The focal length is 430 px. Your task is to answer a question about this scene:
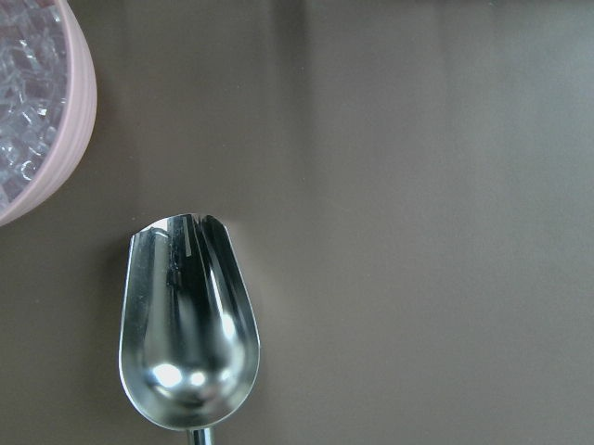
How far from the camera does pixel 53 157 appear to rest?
235 mm

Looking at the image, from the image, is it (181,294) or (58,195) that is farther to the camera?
(58,195)

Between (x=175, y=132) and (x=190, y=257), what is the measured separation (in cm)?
9.7

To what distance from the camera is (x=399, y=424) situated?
1.082ft

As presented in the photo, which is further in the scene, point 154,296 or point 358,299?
point 358,299

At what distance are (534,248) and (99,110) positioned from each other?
346mm

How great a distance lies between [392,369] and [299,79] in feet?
0.762

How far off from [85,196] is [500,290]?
32.5 centimetres

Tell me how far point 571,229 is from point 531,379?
0.389ft

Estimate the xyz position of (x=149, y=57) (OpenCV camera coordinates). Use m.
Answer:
(-0.112, -0.124, 0.325)

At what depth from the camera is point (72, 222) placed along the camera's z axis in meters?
0.330

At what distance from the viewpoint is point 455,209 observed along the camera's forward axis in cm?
32.5

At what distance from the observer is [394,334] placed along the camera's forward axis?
0.328 meters

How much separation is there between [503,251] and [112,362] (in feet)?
1.021

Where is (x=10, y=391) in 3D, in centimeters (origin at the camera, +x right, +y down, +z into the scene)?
(-22.5, 13.4, 33.4)

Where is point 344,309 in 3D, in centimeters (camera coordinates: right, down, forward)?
(3.6, 6.8, 32.8)

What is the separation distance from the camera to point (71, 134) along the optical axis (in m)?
0.242

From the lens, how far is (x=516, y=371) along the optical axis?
328 millimetres

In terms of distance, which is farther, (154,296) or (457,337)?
(457,337)

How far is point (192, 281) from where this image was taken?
12.07 inches

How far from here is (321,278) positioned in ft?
1.076
